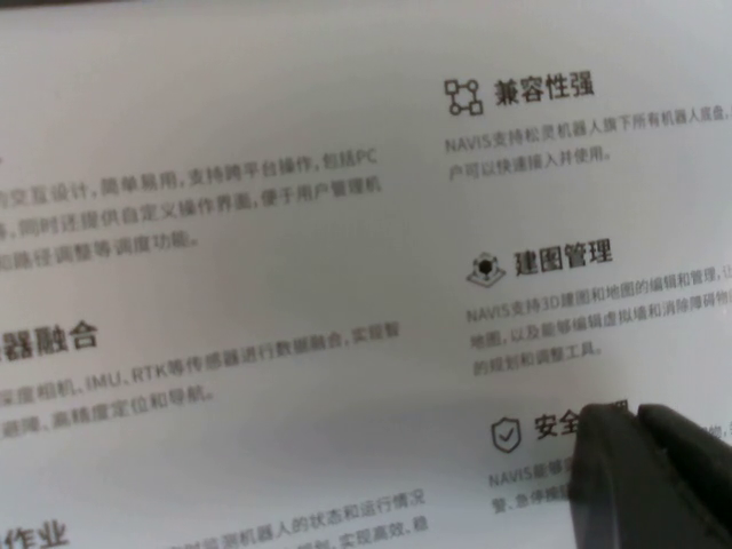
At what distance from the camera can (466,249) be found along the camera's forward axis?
120 millimetres

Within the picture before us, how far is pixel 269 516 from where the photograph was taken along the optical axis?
0.112 meters

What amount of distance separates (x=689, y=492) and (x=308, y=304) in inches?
2.41

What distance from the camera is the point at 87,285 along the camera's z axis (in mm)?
110

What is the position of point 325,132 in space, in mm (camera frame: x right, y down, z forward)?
(-6, -27, 117)

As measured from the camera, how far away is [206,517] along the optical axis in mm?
110

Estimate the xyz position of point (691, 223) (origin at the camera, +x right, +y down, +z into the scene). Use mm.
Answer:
(61, -12, 129)

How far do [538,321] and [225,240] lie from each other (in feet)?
0.183

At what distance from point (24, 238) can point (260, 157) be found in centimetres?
3.9

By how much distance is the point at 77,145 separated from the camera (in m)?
0.111

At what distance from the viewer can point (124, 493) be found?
0.109m

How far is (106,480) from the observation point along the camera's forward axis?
0.355ft

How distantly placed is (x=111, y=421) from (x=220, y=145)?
0.155ft

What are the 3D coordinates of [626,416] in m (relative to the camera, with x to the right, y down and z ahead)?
(0.040, 0.019, 0.106)

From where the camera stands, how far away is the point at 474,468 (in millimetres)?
119

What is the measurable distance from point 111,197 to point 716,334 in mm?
109

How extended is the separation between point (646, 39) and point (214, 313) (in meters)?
0.093

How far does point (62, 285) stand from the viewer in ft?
0.358
